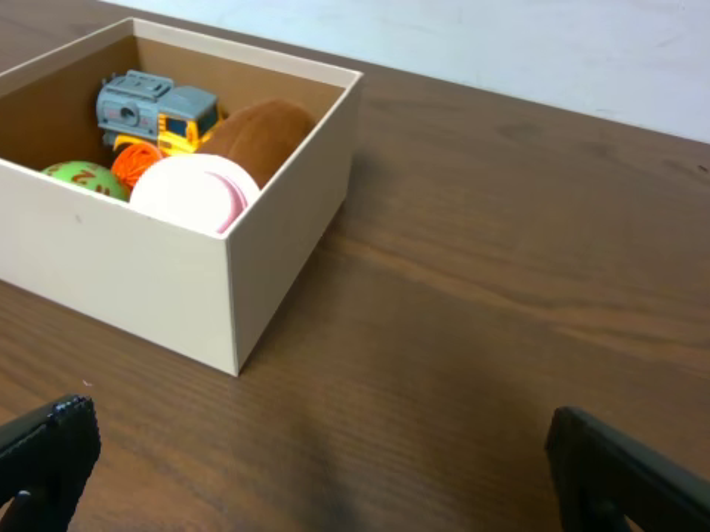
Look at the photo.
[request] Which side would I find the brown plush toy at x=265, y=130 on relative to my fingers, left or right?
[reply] left
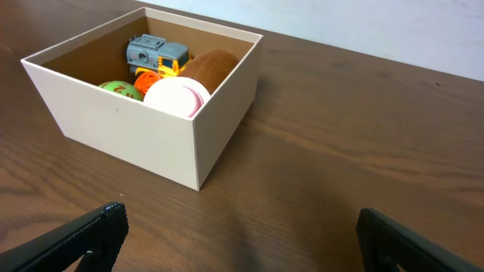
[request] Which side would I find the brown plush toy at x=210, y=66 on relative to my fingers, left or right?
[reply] left
